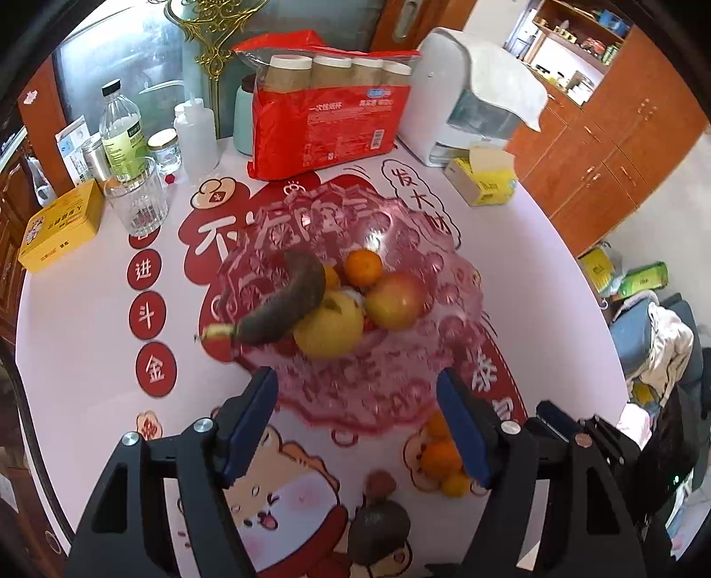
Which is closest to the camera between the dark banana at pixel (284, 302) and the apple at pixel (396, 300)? the dark banana
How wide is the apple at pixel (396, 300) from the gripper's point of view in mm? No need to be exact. ~68 mm
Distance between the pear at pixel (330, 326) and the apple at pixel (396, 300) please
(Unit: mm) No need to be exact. ~76 mm
